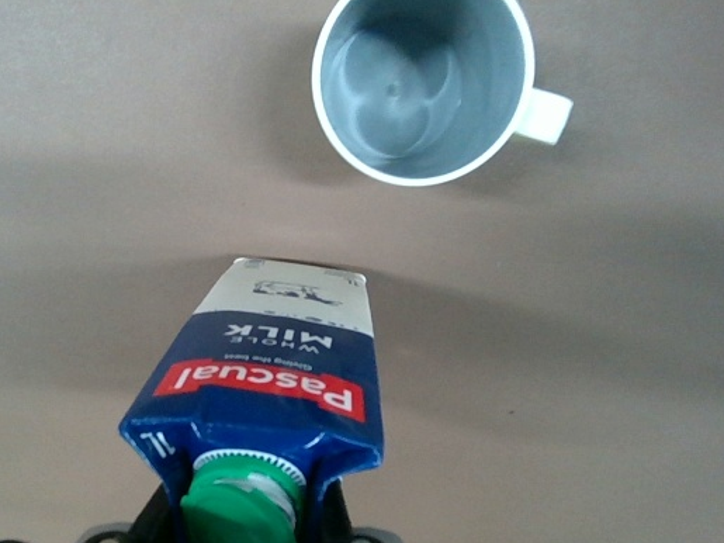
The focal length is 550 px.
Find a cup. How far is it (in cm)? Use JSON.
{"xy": [423, 78], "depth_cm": 28.6}
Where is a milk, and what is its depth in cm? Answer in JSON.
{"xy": [260, 380], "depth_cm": 14.5}
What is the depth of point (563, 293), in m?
0.319
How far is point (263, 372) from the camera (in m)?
0.149
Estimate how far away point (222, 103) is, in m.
0.301
